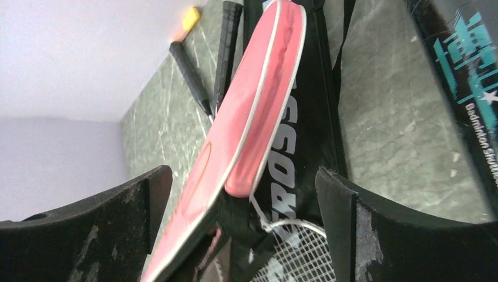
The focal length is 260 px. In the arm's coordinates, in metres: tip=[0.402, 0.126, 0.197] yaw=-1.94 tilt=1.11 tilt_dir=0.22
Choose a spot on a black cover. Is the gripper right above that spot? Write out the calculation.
Black cover: at (457, 23)
Going straight down, the gripper lands at: (376, 153)
Offset right in the image ~ 0.077 m
Offset up in the image ~ 0.096 m
Image right, in the arm's axes = (cos(yaw), sin(yaw)) = (cos(-1.94), sin(-1.94)) = (-0.361, -0.933)
Image up, in the arm's axes = (-sin(yaw), cos(yaw)) = (0.933, -0.361)
Move = offset right * image right + offset up * image up = 0.077 * (-0.361, -0.933) + 0.096 * (0.933, -0.361) = (0.062, -0.106) m
New position = tip + move = (0.402, 0.126) + (0.062, -0.106) = (0.464, 0.020) m
Length of the move = sqrt(0.062**2 + (-0.106)**2) = 0.123 m
Lined up (within 0.02 m)? 0.123 >= 0.02, so no
